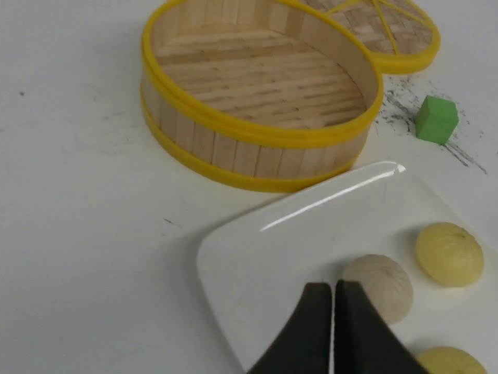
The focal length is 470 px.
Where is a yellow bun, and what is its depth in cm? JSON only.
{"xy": [449, 252], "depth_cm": 35.6}
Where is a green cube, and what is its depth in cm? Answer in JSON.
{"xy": [438, 120], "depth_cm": 49.4}
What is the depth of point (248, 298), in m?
0.33
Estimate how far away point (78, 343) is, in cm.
28.7
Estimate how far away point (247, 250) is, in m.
0.35
